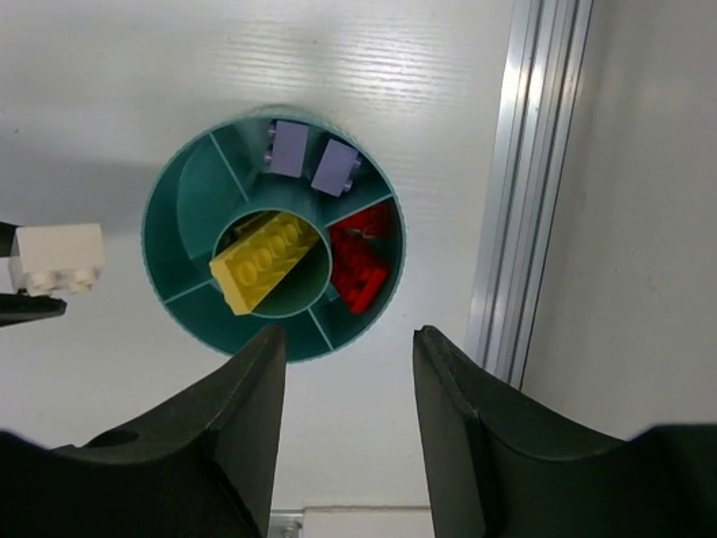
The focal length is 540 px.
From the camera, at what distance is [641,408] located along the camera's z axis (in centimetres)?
32.1

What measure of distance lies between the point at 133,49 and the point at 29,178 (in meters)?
0.119

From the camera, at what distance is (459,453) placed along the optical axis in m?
0.086

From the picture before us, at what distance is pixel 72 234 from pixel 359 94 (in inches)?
8.42

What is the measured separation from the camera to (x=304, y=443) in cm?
46.6

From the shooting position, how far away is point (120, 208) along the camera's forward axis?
15.01 inches

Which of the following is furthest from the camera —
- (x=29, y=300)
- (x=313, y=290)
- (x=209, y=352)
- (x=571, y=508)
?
(x=209, y=352)

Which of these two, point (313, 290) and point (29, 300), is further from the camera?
point (313, 290)

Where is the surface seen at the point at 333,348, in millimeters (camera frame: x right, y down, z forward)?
(-15, 48, 327)

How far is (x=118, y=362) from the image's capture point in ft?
1.395

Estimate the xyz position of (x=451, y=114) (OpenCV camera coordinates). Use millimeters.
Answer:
(65, -109, 373)

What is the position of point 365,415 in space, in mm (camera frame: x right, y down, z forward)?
(6, 124, 460)

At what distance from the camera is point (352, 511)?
0.493 m

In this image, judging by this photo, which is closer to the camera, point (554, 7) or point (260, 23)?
point (260, 23)

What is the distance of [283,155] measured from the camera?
0.318 meters

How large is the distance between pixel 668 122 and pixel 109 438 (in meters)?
0.327

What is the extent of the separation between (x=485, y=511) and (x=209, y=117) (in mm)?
344

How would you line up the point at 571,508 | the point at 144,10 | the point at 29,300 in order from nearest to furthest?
the point at 571,508 → the point at 29,300 → the point at 144,10

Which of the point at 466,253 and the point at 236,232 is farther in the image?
the point at 466,253

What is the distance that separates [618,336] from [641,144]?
0.123 metres

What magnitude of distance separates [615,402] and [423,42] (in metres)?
0.270

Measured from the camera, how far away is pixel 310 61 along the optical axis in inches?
13.96

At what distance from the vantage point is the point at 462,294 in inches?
16.72
